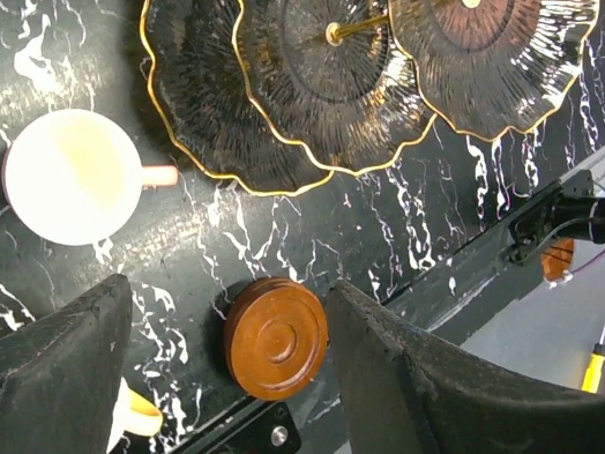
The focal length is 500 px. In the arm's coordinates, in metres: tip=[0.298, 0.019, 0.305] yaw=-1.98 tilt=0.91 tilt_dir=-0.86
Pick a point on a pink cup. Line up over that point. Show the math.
Pink cup: pixel (71, 175)
Spot straight below the gripper: (84, 231)
Offset right in the picture ≈ -0.008 m
Offset up in the picture ≈ 0.035 m
Picture right, in the arm's axes = (cos(yaw), sin(yaw)) = (cos(-1.98), sin(-1.98)) = (-0.398, -0.917)
Picture up, in the arm's axes = (-sin(yaw), cos(yaw)) = (0.917, -0.398)
Move = offset right × picture right + offset up × picture up = -0.008 × (-0.398, -0.917) + 0.035 × (0.917, -0.398) = (0.035, -0.007) m
New position = tip + move = (0.298, 0.019) + (0.035, -0.007) = (0.333, 0.012) m
Distance to move = √(0.035² + (-0.007)²) = 0.036 m
Already lined up (within 0.02 m)? 0.036 ≥ 0.02, so no
